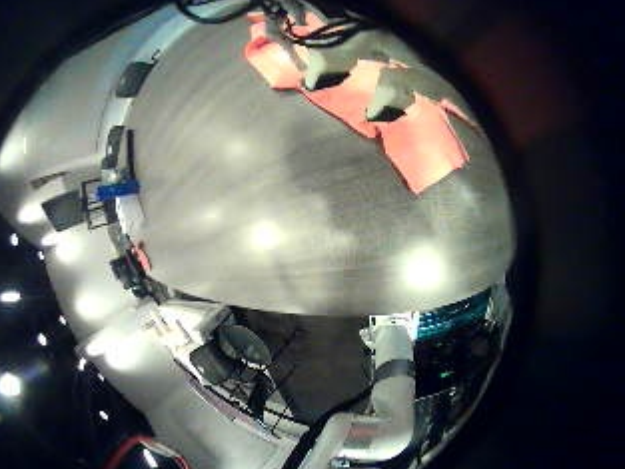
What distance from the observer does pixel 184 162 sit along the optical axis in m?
0.290

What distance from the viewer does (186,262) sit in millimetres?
381

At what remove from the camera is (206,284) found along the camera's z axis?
1.238 feet

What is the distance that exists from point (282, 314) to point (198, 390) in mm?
3165

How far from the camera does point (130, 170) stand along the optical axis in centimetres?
36.5

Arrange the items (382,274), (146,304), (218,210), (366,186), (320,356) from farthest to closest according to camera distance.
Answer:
1. (146,304)
2. (320,356)
3. (218,210)
4. (382,274)
5. (366,186)

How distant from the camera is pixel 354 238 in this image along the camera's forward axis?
252mm

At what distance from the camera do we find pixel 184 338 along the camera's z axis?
1168 millimetres

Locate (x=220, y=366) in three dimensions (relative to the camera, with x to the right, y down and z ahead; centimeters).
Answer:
(-69.7, 116.5, 81.1)

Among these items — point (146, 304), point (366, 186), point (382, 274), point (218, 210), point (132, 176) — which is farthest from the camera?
point (146, 304)

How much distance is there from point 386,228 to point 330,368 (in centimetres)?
189.3

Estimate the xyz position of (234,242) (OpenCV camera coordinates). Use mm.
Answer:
(-174, 15, 309)

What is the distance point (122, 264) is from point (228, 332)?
406.8 cm

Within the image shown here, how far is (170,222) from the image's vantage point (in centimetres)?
35.9

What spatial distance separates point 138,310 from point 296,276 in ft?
16.601

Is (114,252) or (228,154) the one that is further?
(114,252)

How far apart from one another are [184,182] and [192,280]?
348 millimetres

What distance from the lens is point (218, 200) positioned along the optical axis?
29.3cm

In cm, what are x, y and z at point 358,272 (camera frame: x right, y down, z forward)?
(8.1, 6.2, 26.2)

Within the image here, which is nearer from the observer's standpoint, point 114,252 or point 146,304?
point 114,252

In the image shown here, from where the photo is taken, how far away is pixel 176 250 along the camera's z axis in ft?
1.262

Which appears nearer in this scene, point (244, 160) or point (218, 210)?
point (244, 160)

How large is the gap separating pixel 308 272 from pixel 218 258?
0.797 feet
